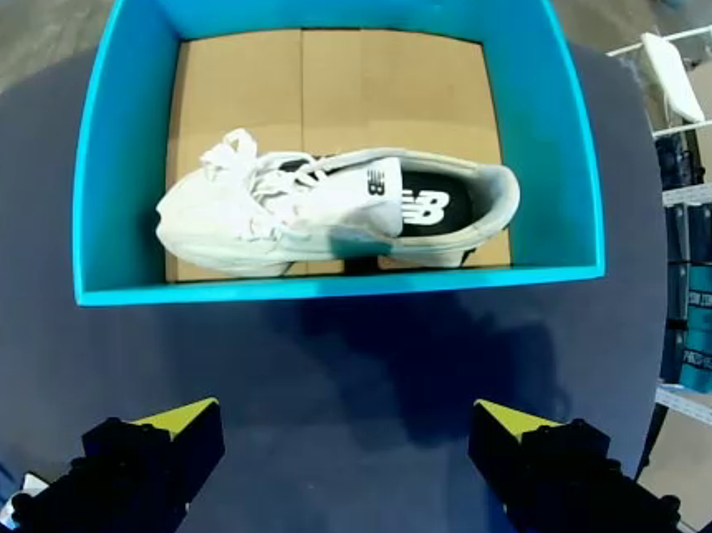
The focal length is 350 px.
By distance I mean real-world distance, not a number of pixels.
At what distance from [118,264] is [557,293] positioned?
17.17 inches

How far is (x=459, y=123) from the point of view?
1.111ft

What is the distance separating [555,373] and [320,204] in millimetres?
335

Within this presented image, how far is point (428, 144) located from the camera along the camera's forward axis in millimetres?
336

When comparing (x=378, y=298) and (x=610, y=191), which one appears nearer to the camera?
(x=378, y=298)

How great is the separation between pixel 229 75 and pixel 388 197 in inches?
9.70

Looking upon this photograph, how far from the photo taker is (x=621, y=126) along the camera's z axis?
369 millimetres

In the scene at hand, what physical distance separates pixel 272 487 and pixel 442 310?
27.1 centimetres

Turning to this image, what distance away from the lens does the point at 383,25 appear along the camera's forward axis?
1.058ft

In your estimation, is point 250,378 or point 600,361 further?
point 600,361

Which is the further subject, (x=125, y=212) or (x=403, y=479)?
(x=403, y=479)

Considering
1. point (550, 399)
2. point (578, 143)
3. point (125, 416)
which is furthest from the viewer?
point (550, 399)

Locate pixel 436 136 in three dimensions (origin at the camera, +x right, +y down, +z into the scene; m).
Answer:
(0.083, -0.135, 0.337)

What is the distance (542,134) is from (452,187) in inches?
3.98

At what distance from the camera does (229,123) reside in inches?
12.48

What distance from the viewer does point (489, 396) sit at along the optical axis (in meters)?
0.346

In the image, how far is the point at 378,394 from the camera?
33.5cm

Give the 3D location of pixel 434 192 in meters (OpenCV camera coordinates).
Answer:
(0.067, -0.063, 0.288)

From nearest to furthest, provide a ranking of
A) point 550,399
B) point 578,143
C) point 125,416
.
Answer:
point 578,143 → point 125,416 → point 550,399

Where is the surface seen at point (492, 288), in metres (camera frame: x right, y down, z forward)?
(0.143, 0.023, 0.346)

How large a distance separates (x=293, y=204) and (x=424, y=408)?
246mm

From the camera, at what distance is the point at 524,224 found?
314 mm

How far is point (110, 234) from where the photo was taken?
0.215 metres
